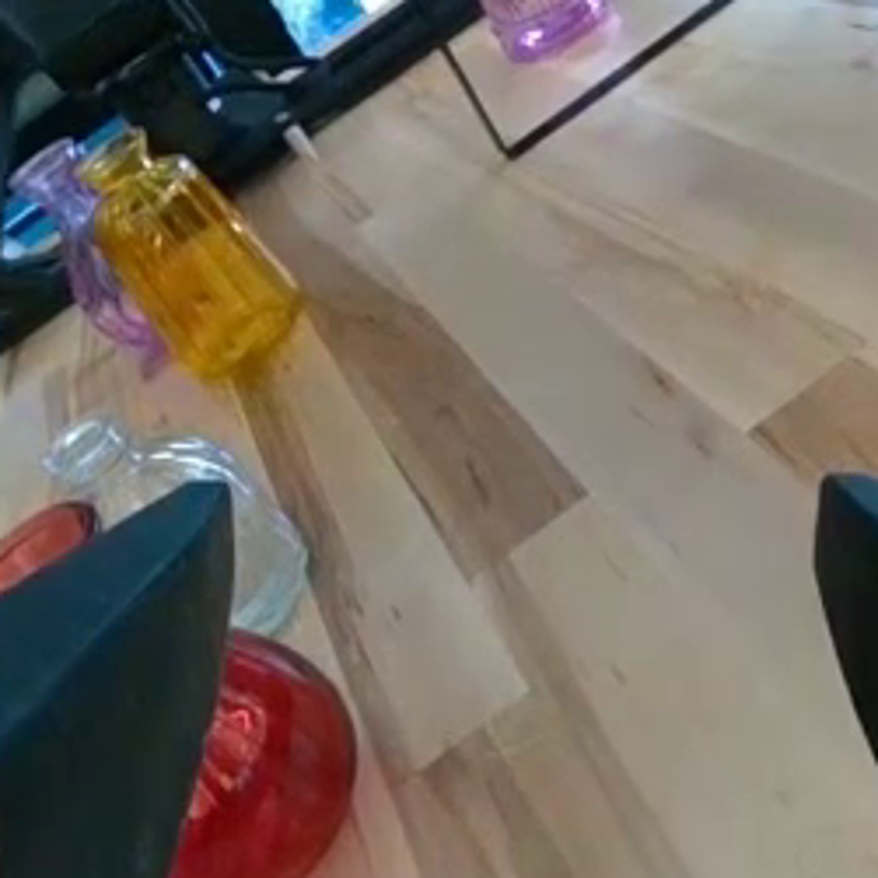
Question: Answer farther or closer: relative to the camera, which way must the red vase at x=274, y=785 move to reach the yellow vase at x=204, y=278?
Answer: Farther

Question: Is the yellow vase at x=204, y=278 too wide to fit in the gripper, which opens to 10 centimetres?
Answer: No

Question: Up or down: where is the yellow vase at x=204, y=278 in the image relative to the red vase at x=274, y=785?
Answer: Up

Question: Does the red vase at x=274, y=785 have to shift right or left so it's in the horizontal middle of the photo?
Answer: Right

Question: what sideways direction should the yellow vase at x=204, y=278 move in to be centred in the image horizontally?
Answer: Right

